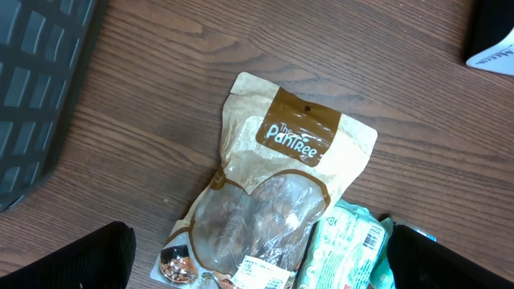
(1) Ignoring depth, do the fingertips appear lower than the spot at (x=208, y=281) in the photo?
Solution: No.
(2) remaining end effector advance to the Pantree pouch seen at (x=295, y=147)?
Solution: 6.1 inches.
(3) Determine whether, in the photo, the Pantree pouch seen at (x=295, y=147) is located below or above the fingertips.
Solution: Above.
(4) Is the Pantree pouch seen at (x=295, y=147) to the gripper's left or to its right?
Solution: Right.
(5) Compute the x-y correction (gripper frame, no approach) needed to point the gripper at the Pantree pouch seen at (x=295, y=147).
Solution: 1.4 inches right, 1.6 inches down.
